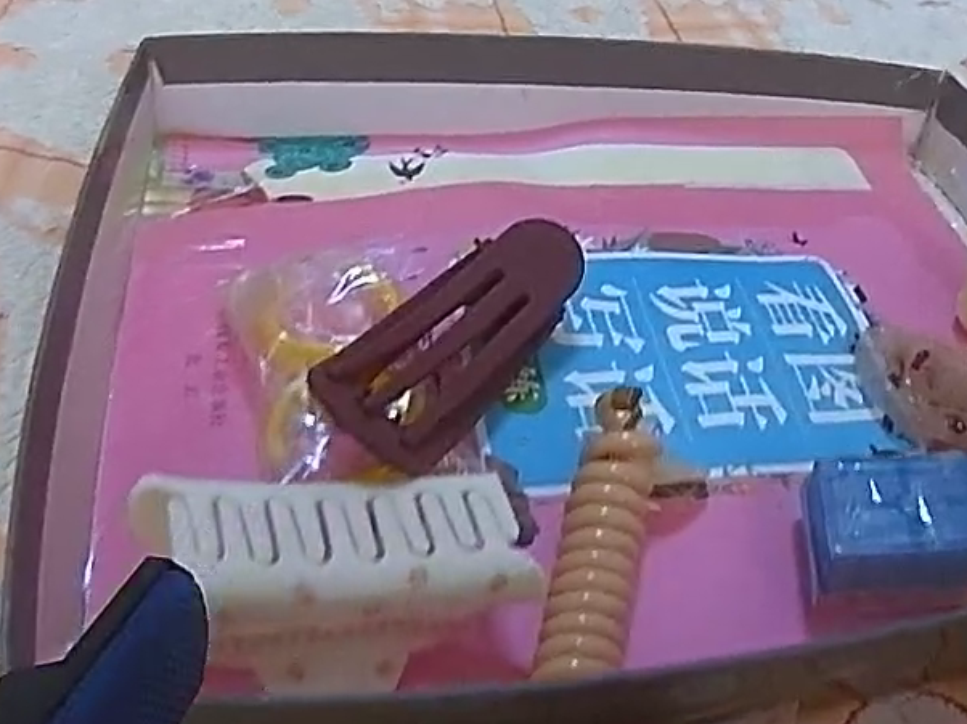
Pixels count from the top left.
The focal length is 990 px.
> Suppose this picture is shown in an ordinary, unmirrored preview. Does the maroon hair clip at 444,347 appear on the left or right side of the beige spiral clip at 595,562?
left
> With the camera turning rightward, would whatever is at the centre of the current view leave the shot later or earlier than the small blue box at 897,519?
earlier
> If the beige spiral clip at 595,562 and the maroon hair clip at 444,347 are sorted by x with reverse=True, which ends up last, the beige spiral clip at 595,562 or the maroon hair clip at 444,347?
the maroon hair clip
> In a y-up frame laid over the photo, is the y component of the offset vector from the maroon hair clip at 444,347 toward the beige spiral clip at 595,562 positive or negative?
negative
